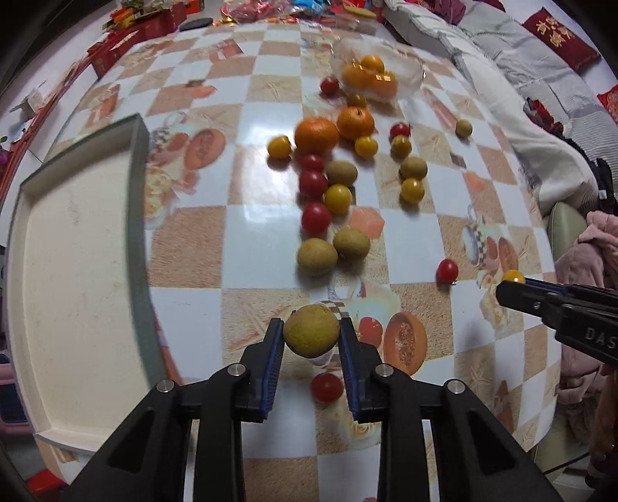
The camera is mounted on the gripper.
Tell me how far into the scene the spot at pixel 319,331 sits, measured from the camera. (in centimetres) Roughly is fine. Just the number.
10
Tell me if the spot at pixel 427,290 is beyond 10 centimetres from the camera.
Yep.
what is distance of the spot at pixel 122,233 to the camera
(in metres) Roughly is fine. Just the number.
0.15
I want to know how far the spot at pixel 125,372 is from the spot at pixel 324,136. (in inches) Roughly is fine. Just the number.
10
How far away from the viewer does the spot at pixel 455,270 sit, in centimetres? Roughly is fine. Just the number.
18
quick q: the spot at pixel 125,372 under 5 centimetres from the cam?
Nope.
